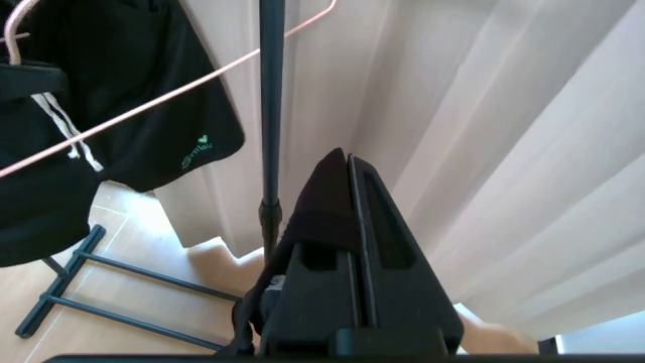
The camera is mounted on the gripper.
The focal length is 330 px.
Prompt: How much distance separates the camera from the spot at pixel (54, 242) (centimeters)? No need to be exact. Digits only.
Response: 59

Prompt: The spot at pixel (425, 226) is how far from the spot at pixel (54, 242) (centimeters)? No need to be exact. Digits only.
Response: 81

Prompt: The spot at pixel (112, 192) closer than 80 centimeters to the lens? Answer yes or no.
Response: No.

